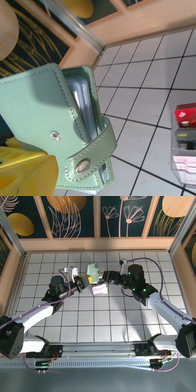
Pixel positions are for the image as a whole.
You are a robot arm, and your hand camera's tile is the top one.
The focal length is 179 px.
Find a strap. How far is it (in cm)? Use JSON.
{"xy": [101, 143], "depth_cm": 12.9}
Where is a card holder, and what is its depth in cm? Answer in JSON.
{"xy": [28, 109], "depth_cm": 12.9}
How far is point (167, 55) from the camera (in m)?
0.511
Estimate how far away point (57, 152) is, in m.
0.142
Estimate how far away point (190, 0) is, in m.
0.471
